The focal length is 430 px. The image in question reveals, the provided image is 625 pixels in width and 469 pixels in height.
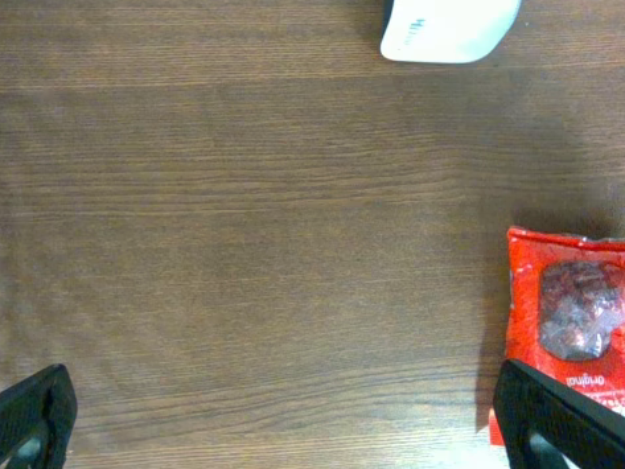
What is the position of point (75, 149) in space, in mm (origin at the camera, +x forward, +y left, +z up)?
(330, 189, 67)

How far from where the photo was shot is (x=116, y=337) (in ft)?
1.056

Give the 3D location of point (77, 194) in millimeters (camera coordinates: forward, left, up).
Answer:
(328, 186, 31)

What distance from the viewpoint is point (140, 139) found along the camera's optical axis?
0.336m

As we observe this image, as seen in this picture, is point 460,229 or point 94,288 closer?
point 94,288

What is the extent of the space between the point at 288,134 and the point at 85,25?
7.47 inches

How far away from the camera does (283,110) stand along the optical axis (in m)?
0.350

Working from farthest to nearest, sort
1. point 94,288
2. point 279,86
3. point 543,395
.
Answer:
point 279,86, point 94,288, point 543,395

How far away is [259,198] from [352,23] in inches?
6.64

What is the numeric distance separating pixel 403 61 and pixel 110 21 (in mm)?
245

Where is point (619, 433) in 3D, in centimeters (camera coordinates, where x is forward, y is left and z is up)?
(6.9, -4.8, -3.1)

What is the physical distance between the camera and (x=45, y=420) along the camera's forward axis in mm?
81

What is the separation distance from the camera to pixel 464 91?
14.44 inches

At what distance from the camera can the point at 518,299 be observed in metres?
0.337

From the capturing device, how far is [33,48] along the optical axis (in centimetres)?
33.4

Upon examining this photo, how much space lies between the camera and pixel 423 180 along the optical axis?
357mm

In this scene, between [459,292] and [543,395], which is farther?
[459,292]

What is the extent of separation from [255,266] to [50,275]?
0.159 meters

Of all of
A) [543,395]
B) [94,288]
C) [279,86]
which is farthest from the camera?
[279,86]

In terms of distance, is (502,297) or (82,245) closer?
(82,245)

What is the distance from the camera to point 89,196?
329 mm

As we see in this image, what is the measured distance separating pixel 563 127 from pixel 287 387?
0.315 metres

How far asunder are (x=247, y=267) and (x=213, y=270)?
27 mm
